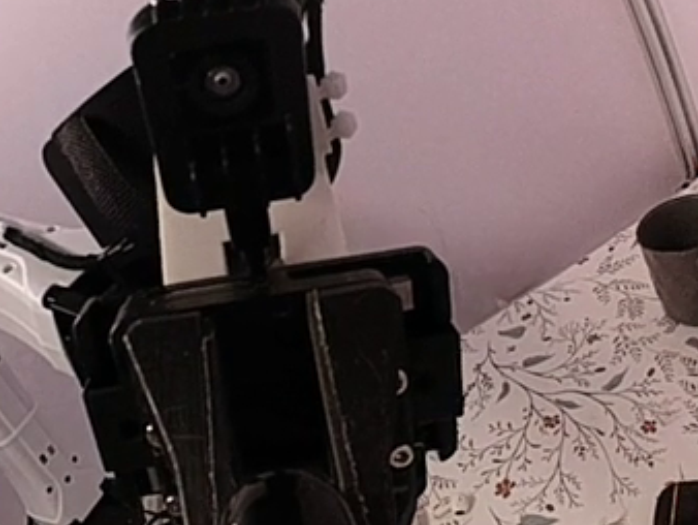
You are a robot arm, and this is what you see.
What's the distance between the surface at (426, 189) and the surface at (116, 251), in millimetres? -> 553 mm
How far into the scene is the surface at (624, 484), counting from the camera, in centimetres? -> 48.3 cm
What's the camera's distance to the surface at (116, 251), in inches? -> 9.9 in
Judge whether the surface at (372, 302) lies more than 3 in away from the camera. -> yep
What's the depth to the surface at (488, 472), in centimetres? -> 56.6 cm
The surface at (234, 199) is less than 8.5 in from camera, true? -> yep
